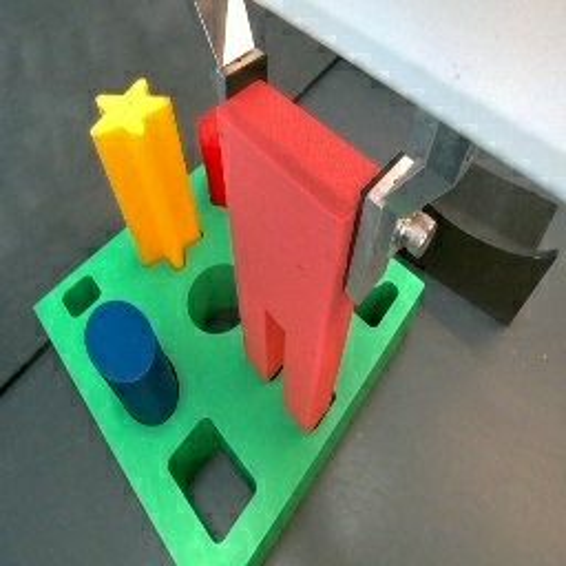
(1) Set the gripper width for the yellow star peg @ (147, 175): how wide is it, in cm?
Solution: 5.2 centimetres
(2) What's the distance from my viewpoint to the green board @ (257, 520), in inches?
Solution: 8.1 inches
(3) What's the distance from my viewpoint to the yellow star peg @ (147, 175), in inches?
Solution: 9.4 inches
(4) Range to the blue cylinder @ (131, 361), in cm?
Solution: 20.1 centimetres
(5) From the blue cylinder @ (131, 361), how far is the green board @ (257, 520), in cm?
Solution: 10.3 centimetres
